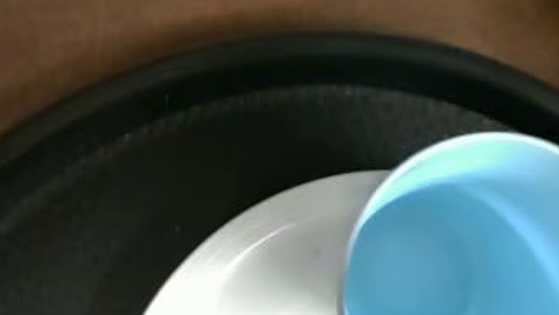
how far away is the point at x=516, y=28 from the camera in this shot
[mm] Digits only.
219
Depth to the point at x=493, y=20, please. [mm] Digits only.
220
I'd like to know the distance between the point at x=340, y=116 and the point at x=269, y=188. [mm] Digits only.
39
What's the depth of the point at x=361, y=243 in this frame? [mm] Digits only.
199
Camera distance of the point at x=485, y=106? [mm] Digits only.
205
